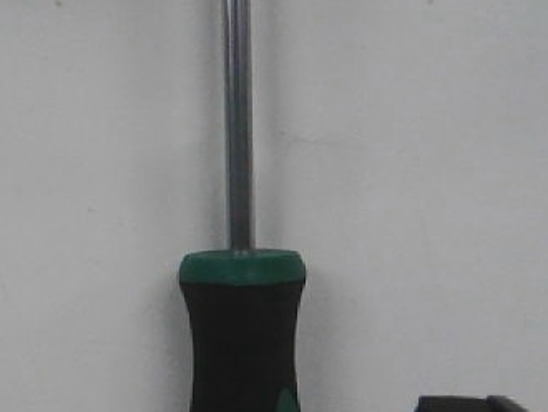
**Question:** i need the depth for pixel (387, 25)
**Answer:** ~0.193 meters

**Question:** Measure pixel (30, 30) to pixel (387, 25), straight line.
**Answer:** ~0.082 meters

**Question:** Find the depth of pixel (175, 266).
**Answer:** ~0.194 meters

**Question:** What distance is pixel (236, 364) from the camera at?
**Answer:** ~0.175 meters

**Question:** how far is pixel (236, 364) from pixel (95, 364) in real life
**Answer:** ~0.040 meters

